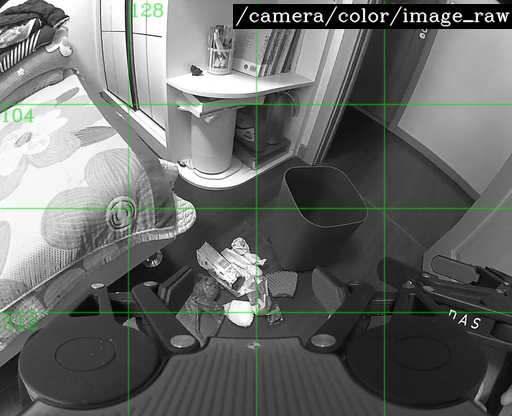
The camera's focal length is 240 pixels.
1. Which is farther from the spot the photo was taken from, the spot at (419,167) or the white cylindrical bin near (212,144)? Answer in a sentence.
Comparing the white cylindrical bin near (212,144) and the spot at (419,167), the more distant object is the spot at (419,167).
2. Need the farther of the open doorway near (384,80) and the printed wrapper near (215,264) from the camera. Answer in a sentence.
Comparing the printed wrapper near (215,264) and the open doorway near (384,80), the more distant object is the open doorway.
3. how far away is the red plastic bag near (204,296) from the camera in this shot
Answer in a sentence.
From where the picture was taken, the red plastic bag near (204,296) is about 697 mm away.
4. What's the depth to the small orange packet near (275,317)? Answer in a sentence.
The distance from the camera to the small orange packet near (275,317) is 701 mm.
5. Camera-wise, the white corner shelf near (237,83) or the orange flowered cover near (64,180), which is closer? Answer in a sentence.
When the white corner shelf near (237,83) and the orange flowered cover near (64,180) are compared by distance to the camera, the closer is the orange flowered cover.
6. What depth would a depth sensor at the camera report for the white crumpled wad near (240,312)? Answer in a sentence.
Judging by eye, the white crumpled wad near (240,312) is 685 mm from the camera.
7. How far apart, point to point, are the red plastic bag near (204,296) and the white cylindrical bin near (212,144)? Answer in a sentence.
The actual distance between the red plastic bag near (204,296) and the white cylindrical bin near (212,144) is close to 602 mm.
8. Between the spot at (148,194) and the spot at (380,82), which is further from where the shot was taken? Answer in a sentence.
Out of the spot at (380,82) and the spot at (148,194), the one further from the camera is the spot at (380,82).
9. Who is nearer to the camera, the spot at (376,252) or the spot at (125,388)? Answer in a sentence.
When the spot at (376,252) and the spot at (125,388) are compared by distance to the camera, the closer is the spot at (125,388).
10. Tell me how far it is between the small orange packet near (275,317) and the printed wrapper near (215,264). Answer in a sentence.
The small orange packet near (275,317) and the printed wrapper near (215,264) sit about 261 mm from each other.
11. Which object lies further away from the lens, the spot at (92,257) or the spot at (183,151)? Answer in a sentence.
Of the spot at (92,257) and the spot at (183,151), the more distant from the viewpoint is the spot at (183,151).
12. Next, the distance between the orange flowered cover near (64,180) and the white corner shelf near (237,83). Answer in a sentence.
The 3D distance between the orange flowered cover near (64,180) and the white corner shelf near (237,83) comes to 699 mm.
